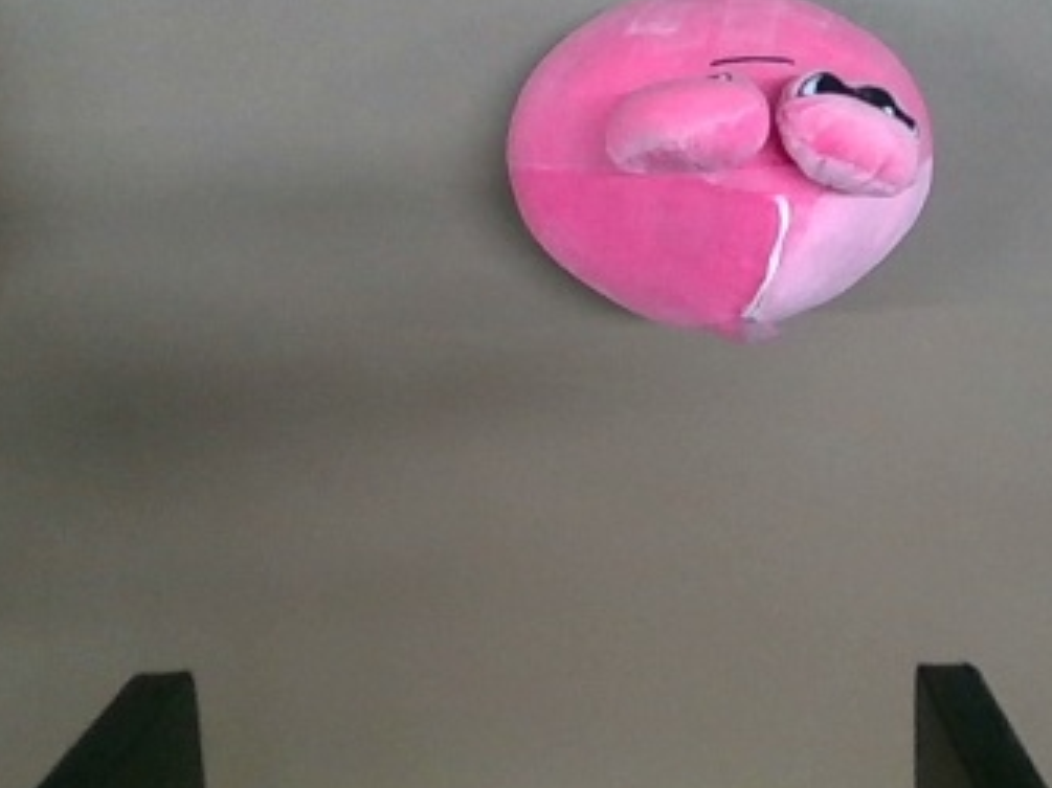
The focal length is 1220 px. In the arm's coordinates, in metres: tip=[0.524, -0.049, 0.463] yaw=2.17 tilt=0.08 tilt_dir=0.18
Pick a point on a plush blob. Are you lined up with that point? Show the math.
Plush blob: pixel (676, 199)
Going straight down, the gripper lands at: (631, 236)
Error right in the picture: about 0.019 m
Error up in the picture: about 0.019 m
Picture right, in the arm's axes = (cos(yaw), sin(yaw)) = (cos(2.17), sin(2.17)) = (-0.564, 0.826)
Picture up, in the arm's axes = (-sin(yaw), cos(yaw)) = (-0.826, -0.564)
Move = error right * picture right + error up * picture up = 0.019 * (-0.564, 0.826) + 0.019 * (-0.826, -0.564) = (-0.026, 0.005) m
Goal = tip + move = (0.524, -0.049) + (-0.026, 0.005) = (0.498, -0.044) m
Distance to move = sqrt((-0.026)^2 + 0.005^2) = 0.026 m
Lined up (within 0.02 m)? 0.026 >= 0.02, so no
